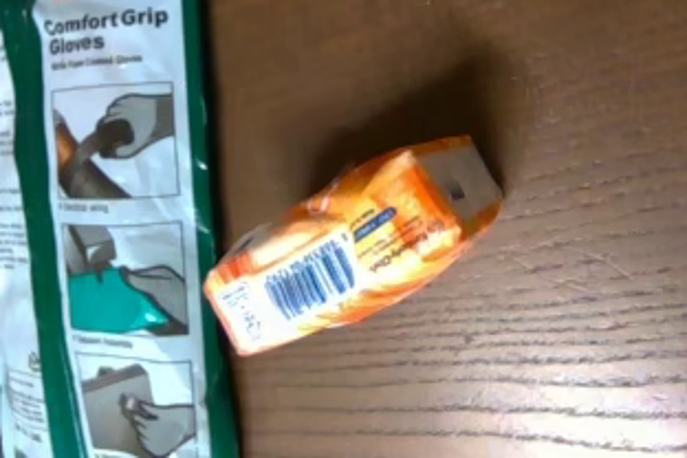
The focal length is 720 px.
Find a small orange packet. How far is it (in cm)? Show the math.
Location: (362, 243)
Edge pixels: (319, 191), (391, 305)
Span in pixels = √((391 − 319)² + (305 − 191)²) = 135 px
True span ≈ 3.3 cm
Depth = focal length × true span ÷ span in pixels = 720 × 3.3 ÷ 135 = 17.6 cm
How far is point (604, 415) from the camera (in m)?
0.206
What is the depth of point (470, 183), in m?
0.186
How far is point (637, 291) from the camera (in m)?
0.198
